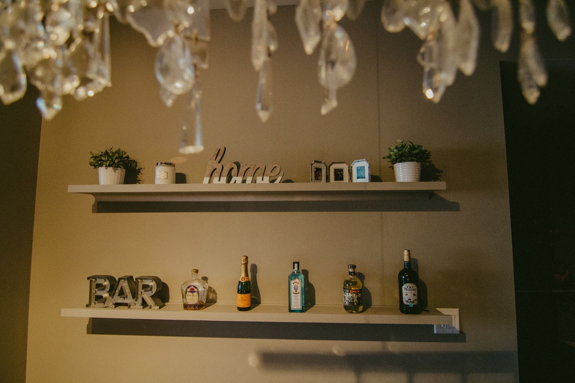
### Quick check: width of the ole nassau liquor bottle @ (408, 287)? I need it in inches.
3.7

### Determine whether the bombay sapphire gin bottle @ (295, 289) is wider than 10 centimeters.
no

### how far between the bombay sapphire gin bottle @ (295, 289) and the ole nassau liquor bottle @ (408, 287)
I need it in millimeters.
590

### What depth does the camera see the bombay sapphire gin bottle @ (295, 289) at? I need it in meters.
1.960

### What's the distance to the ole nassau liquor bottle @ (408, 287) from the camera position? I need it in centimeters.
190.9

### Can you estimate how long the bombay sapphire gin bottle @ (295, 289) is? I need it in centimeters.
27.4

